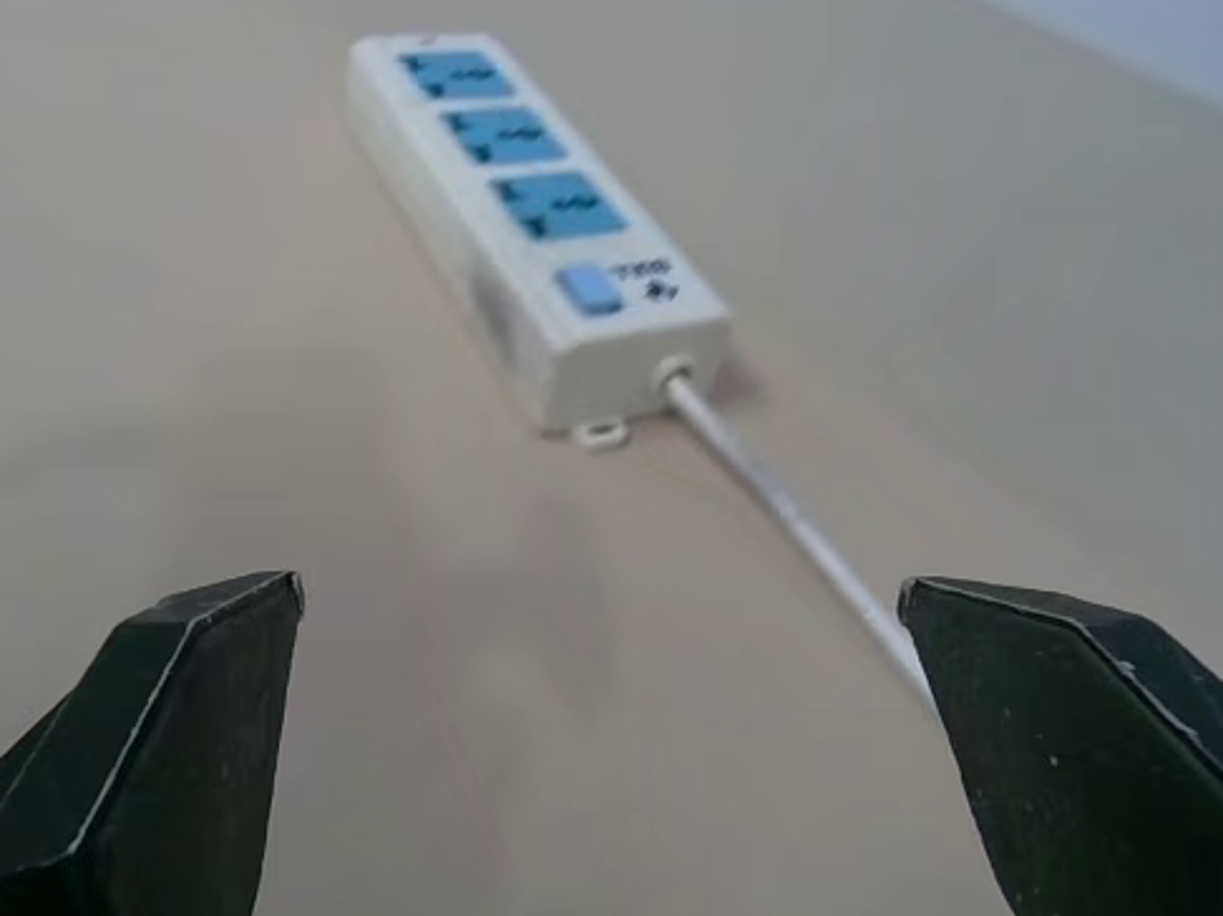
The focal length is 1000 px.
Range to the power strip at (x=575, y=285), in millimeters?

257 mm

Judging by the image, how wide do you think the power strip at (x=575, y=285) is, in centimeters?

6.0 cm

